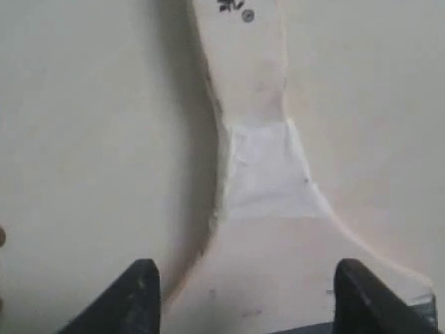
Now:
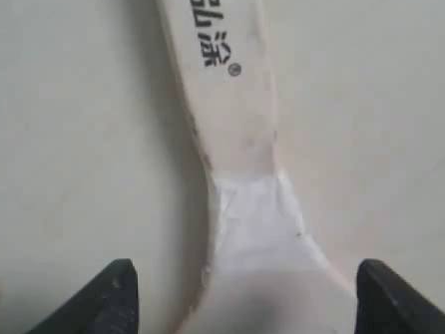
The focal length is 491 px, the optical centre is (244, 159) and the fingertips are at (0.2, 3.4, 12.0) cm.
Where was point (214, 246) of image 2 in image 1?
[223, 190]
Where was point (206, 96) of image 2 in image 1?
[219, 41]
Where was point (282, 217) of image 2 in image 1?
[290, 163]
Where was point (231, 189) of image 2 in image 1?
[241, 134]
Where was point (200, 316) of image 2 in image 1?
[207, 261]
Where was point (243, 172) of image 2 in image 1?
[253, 118]
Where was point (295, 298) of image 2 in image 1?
[300, 245]
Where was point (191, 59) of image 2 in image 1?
[206, 4]
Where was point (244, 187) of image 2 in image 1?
[254, 133]
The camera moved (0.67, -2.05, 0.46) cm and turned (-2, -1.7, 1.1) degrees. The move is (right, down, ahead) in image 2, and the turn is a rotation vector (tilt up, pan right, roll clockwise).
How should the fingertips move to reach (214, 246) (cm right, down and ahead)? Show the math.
In image 1: (223, 190)
Lens distortion: small
With the camera's turn undone = (223, 190) rotated by (2, 1.7, -1.1) degrees = (238, 173)
Shift in y = 173 - 246 = -73 px
Pixels from centre = 173 - 159 = 14 px
Depth = (focal length · move down - pixels from centre · move ahead) / shift = (491 · (-2.05) - 14 · 0.46) / (-73) = (-1006.55 - 6.44) / (-73) = -1012.99 / (-73) = 13.9 cm
Right of the camera = (x - centre x) · depth / focal length = (214 - 244) · 13.9 / 491 = -0.8 cm
Down from the camera = (y - centre y) · depth / focal length = (246 - 159) · 13.9 / 491 = 2.5 cm
From the fingertips = (right, down, depth) - fingertips = (-0.8, 2.5, 13.9) - (0.2, 3.4, 12.0) = (-1.0, -0.9, 1.9) cm
Is that point where the fingertips would close? no
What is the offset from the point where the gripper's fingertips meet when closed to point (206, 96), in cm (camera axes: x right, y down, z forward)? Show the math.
In image 1: (219, 41)
Lens distortion: small
With the camera's turn undone = (219, 41) rotated by (2, 1.7, -1.1) degrees = (231, 23)
Shift in y = 23 - 96 = -73 px
Pixels from centre = 23 - 159 = -136 px
Depth = (focal length · move down - pixels from centre · move ahead) / shift = (491 · (-2.05) - (-136) · 0.46) / (-73) = (-1006.55 - (-62.56)) / (-73) = -943.99 / (-73) = 12.9 cm
Right of the camera = (x - centre x) · depth / focal length = (206 - 244) · 12.9 / 491 = -1.0 cm
Down from the camera = (y - centre y) · depth / focal length = (96 - 159) · 12.9 / 491 = -1.7 cm
From the fingertips = (right, down, depth) - fingertips = (-1.0, -1.7, 12.9) - (0.2, 3.4, 12.0) = (-1.2, -5.1, 0.9) cm
Is that point where the fingertips would close? no
